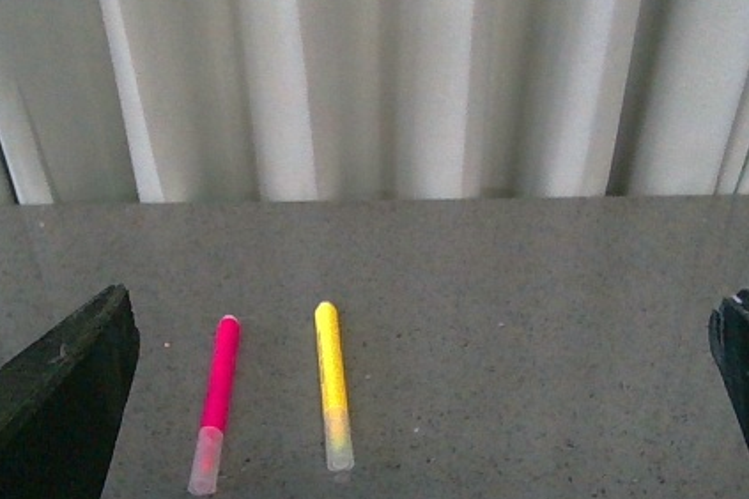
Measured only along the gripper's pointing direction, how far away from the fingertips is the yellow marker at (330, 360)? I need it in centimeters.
approximately 26.4 cm
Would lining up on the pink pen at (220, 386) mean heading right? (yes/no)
no
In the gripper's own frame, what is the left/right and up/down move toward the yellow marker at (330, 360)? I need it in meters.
0.027 m to the left; 0.288 m down
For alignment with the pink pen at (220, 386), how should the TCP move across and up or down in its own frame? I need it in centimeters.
9.7 cm to the left; 28.8 cm down
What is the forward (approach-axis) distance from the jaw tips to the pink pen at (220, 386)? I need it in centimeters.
approximately 24.1 cm
